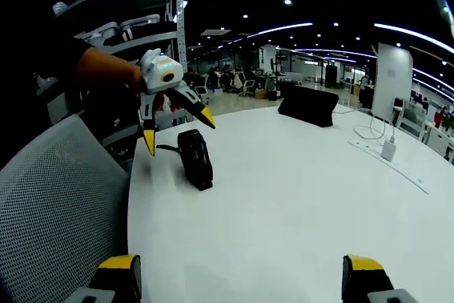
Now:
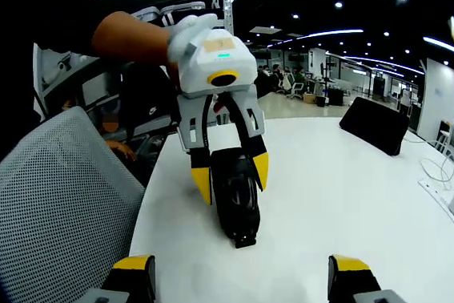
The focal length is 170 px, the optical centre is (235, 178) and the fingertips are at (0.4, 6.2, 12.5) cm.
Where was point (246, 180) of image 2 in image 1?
[200, 144]
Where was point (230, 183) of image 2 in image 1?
[191, 147]
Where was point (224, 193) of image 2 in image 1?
[188, 155]
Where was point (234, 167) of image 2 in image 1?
[192, 137]
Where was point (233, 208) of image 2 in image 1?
[194, 162]
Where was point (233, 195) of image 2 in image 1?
[193, 153]
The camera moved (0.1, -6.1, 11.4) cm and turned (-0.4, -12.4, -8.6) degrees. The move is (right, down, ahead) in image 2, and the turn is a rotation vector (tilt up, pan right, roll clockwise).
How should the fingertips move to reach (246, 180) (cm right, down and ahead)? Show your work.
Same point in image 1: (200, 144)
Lens distortion: small
Without the rotation = (200, 144) rotated by (0.4, 12.4, 8.6) degrees = (243, 141)
Shift in y = 141 - 180 = -39 px
Pixels from centre = 141 - 178 = -37 px
Depth = (focal length * move down - pixels from centre * move ahead) / shift = (170 * (-6.1) - (-37) * 11.4) / (-39) = (-1037 - (-421.8)) / (-39) = -615.2 / (-39) = 15.8 cm
Right of the camera = (x - centre x) * depth / focal length = (246 - 235) * 15.8 / 170 = 1.0 cm
Down from the camera = (y - centre y) * depth / focal length = (180 - 178) * 15.8 / 170 = 0.2 cm
Offset = (right, down, depth) - fingertips = (1.0, 0.2, 15.8) - (0.4, 6.2, 12.5) = (0.6, -6.0, 3.3) cm
Would the fingertips close on that exact spot? no
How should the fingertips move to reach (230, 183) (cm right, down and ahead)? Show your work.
Same point in image 1: (191, 147)
Lens distortion: small
Without the rotation = (191, 147) rotated by (0.4, 12.4, 8.6) degrees = (234, 143)
Shift in y = 143 - 183 = -40 px
Pixels from centre = 143 - 178 = -35 px
Depth = (focal length * move down - pixels from centre * move ahead) / shift = (170 * (-6.1) - (-35) * 11.4) / (-40) = (-1037 - (-399)) / (-40) = -638 / (-40) = 15.9 cm
Right of the camera = (x - centre x) * depth / focal length = (230 - 235) * 15.9 / 170 = -0.5 cm
Down from the camera = (y - centre y) * depth / focal length = (183 - 178) * 15.9 / 170 = 0.5 cm
Offset = (right, down, depth) - fingertips = (-0.5, 0.5, 15.9) - (0.4, 6.2, 12.5) = (-0.9, -5.7, 3.4) cm
Would the fingertips close on that exact spot? no
